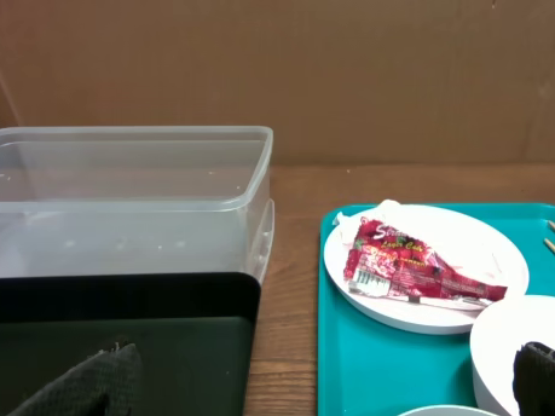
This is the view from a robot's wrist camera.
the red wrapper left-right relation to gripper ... right
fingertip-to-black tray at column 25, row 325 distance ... 13.3 inches
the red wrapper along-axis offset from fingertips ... 8.3 inches
